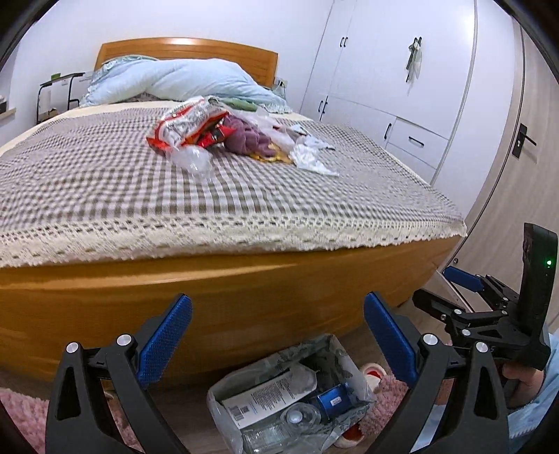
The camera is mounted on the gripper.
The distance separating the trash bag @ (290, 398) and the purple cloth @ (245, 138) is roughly 0.495 metres.
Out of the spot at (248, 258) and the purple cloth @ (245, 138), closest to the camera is the spot at (248, 258).
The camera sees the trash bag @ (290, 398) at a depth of 0.347 metres.
